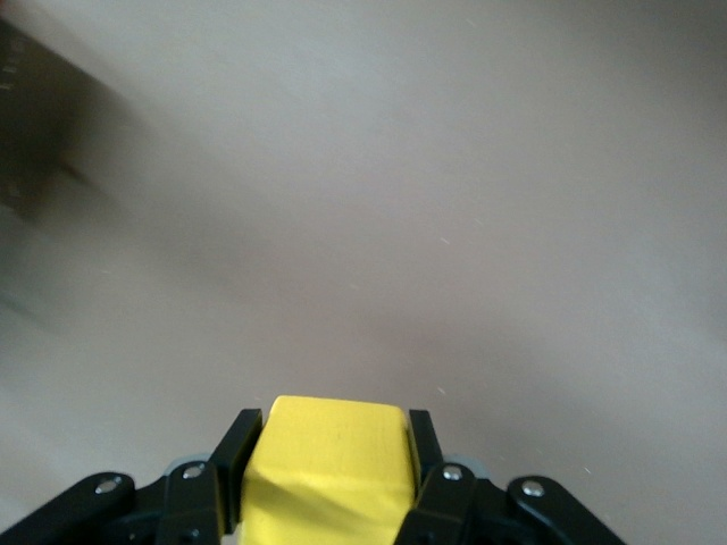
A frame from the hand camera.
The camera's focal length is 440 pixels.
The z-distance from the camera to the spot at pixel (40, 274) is 47.7 cm.
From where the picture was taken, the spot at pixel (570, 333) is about 39.9 cm away.
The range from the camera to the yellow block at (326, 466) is 12.4 cm.
